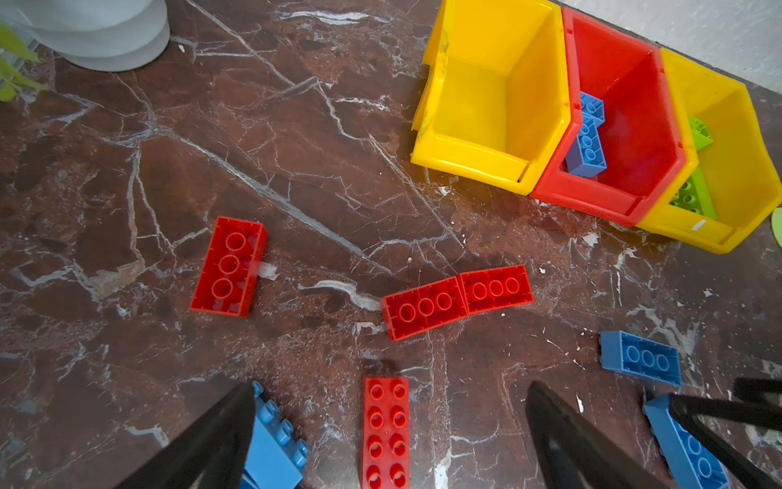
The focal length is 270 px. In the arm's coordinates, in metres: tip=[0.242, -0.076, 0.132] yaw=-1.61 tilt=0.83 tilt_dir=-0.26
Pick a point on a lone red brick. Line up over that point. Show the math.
Lone red brick: pixel (228, 267)
Spot straight below the gripper: (349, 372)
Gap right in the image ≈ -0.091 m
Gap up in the image ≈ 0.068 m
Image right, in the arm's axes = (cos(yaw), sin(yaw)) = (cos(-1.61), sin(-1.61)) = (-0.039, -0.999)
Image up, in the arm's axes = (-sin(yaw), cos(yaw)) = (0.999, -0.039)
Move = gap right × image right + gap up × image up = -0.091 × (-0.039, -0.999) + 0.068 × (0.999, -0.039) = (0.071, 0.088) m
Target = tip + move = (0.242, -0.076) + (0.071, 0.088) = (0.313, 0.012) m
Distance to move = √(0.071² + 0.088²) = 0.113 m
Already lined up (within 0.02 m)? 0.113 ≥ 0.02, so no
